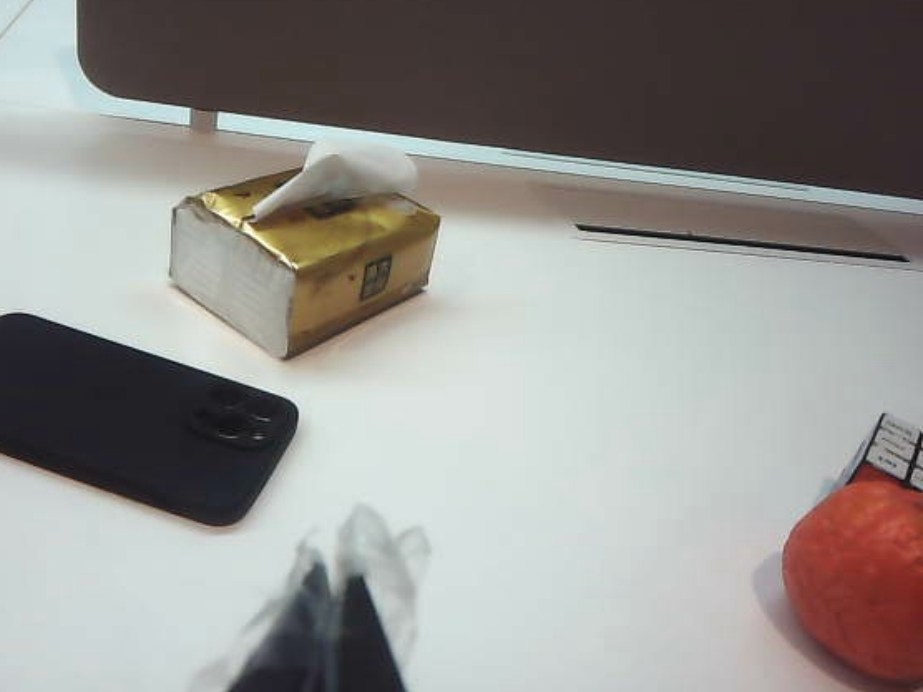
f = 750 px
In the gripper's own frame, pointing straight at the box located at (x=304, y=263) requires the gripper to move down.
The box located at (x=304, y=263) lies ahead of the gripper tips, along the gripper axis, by 11.2 inches.
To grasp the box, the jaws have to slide left.
